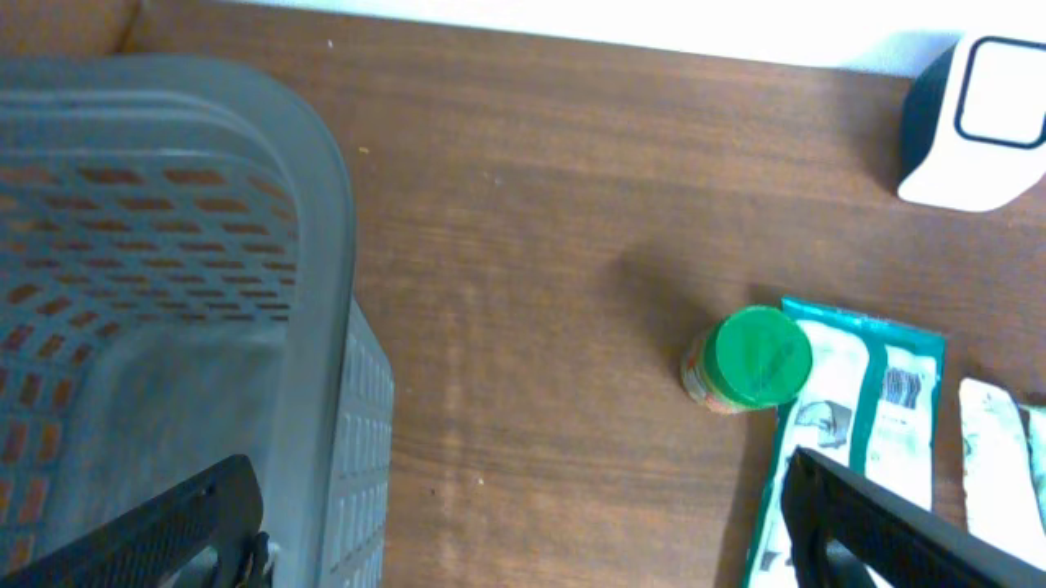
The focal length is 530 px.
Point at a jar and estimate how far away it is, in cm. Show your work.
Position in the image: (746, 366)
Endpoints: (734, 314), (757, 409)
Size in the image = √((757 - 734)² + (409 - 314)²) = 98 px
Physical size ≈ 6.5 cm
Distance from the camera = focal length × physical size / size in the image = 530 × 6.5 / 98 = 35.2 cm
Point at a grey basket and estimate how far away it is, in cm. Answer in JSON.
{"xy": [190, 350], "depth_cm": 41.4}
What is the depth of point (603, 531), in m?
0.40
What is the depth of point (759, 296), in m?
0.45
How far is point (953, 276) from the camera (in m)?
0.46
